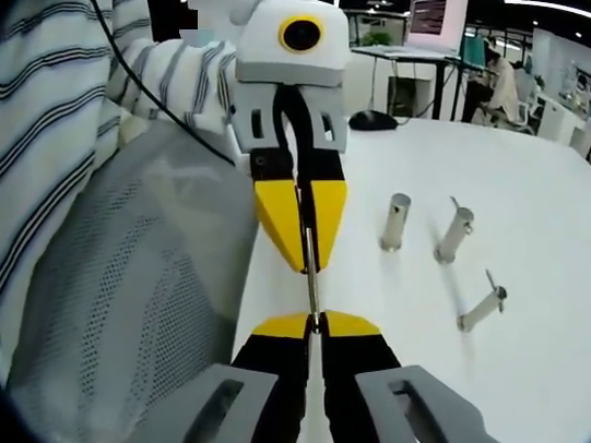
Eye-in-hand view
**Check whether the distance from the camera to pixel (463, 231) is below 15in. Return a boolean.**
true

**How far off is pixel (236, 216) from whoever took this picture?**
11.2in

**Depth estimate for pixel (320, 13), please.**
3.7in

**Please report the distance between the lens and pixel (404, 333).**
6.7in

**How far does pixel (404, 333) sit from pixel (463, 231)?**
4.3in

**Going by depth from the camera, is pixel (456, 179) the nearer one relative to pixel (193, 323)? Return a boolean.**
false

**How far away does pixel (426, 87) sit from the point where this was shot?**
63.7in

